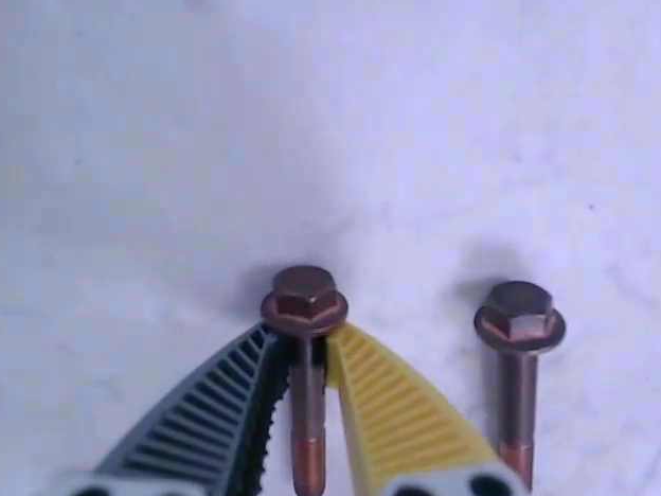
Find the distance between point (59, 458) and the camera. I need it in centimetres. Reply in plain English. Point (59, 458) sits 13.4 cm from the camera.
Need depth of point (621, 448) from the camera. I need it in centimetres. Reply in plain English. The picture puts point (621, 448) at a depth of 14.3 cm.
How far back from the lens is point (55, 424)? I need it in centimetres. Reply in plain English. The picture puts point (55, 424) at a depth of 13.0 cm.
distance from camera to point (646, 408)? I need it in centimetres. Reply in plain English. The depth of point (646, 408) is 13.7 cm.
